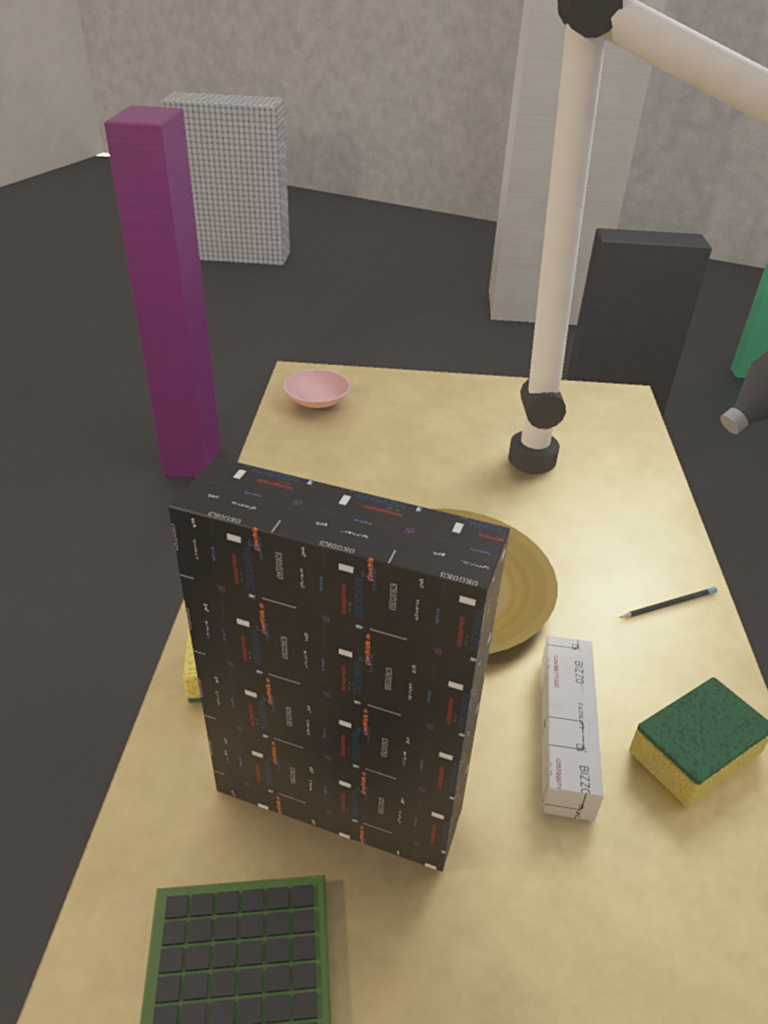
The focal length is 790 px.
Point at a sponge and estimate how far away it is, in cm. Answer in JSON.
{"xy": [700, 740], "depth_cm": 70.1}
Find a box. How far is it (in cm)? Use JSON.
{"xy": [338, 650], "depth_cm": 52.0}
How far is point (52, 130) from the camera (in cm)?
463.7
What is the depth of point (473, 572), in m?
0.46
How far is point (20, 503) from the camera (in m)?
2.19
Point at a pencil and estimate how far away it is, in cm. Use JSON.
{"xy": [670, 602], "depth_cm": 88.6}
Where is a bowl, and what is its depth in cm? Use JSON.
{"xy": [317, 387], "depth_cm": 124.6}
